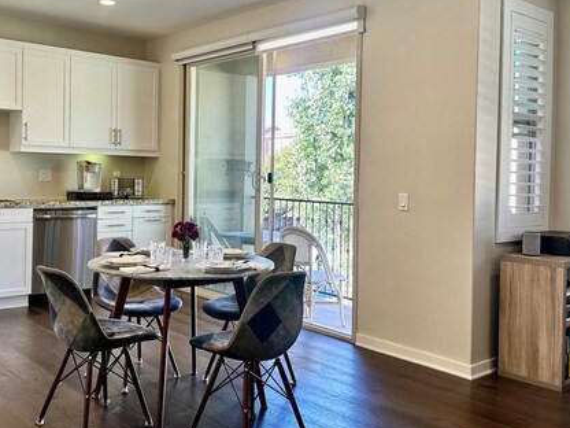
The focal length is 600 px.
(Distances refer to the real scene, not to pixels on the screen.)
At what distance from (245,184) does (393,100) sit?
183 cm

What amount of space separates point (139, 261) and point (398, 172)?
197 centimetres

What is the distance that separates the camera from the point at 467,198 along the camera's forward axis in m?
3.83

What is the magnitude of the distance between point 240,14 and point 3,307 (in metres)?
3.36

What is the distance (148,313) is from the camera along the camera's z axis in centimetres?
345

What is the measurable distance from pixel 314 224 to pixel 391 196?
2.31 meters

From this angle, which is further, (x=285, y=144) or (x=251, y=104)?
(x=285, y=144)

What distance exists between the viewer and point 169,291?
294 cm

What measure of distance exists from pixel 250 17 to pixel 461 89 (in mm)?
2234

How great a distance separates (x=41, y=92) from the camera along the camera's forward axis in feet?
18.0

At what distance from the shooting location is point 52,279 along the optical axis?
104 inches

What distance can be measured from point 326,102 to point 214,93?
127cm

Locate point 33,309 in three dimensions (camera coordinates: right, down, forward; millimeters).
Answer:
(-2218, 840, 5191)

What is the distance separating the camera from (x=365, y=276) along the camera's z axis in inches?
175

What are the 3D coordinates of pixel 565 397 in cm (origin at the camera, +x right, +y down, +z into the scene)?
(159, 104, 362)

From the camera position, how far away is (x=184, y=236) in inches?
129

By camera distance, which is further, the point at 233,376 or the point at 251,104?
the point at 251,104

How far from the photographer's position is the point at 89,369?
106 inches

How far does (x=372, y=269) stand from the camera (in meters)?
4.40

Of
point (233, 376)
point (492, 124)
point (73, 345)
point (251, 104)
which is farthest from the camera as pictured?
point (251, 104)

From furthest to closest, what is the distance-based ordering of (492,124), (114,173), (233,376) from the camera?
1. (114,173)
2. (492,124)
3. (233,376)

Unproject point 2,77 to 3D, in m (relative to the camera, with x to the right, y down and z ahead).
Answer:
(-2.57, -1.24, 5.21)

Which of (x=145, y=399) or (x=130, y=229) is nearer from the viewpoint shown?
(x=145, y=399)
